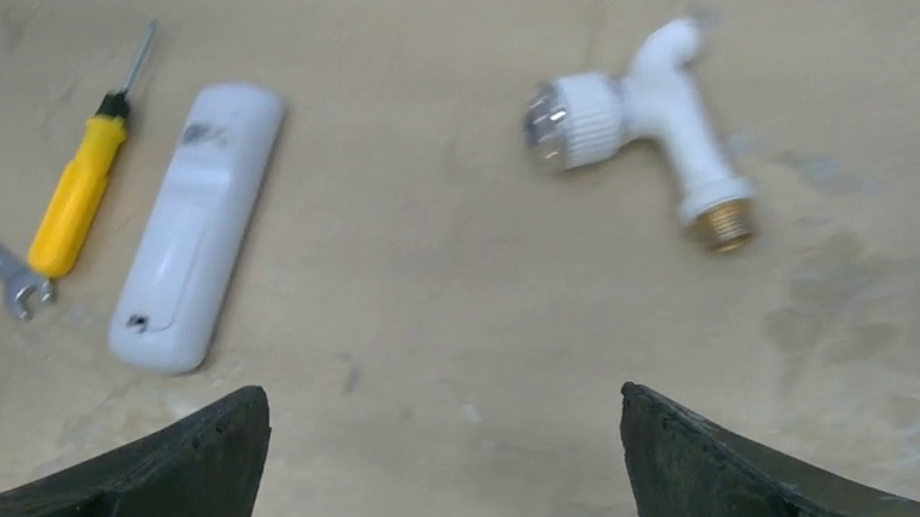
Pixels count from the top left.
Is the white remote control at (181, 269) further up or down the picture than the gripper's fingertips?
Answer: In the picture, the white remote control at (181, 269) appears further up.
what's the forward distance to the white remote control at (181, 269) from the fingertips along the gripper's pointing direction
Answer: The white remote control at (181, 269) lies ahead of the gripper tips, along the gripper axis, by 10.8 centimeters.
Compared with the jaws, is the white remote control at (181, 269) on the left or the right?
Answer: Relative to the end effector, the white remote control at (181, 269) falls on the left.
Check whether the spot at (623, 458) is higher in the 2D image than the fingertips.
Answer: No.
